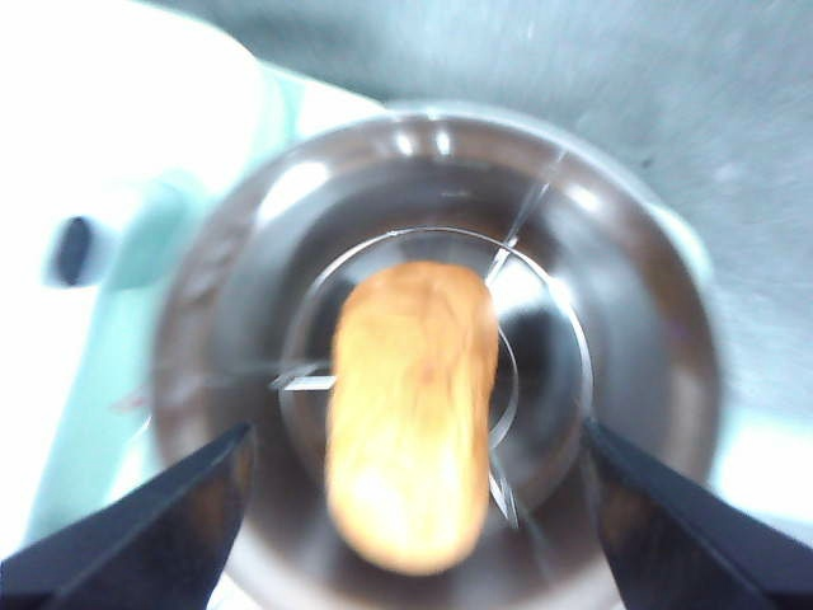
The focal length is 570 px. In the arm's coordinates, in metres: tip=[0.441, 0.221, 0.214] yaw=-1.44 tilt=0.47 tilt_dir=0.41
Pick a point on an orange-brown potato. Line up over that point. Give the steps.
Orange-brown potato: at (410, 413)
Spot straight below the gripper: (437, 419)
Error right in the image ≈ -0.008 m
Error up in the image ≈ 0.002 m
Image right, in the arm's axes = (cos(yaw), sin(yaw)) = (cos(-1.44), sin(-1.44)) = (0.130, -0.991)
Image up, in the arm's axes = (-sin(yaw), cos(yaw)) = (0.991, 0.130)
Move = error right * image right + error up * image up = -0.008 * (0.130, -0.991) + 0.002 * (0.991, 0.130) = (0.001, 0.008) m
New position = tip + move = (0.441, 0.221) + (0.001, 0.008) = (0.442, 0.229) m
Length of the move = sqrt(0.001^2 + 0.008^2) = 0.008 m
Lined up already (within 0.02 m)? 0.008 < 0.02, so yes
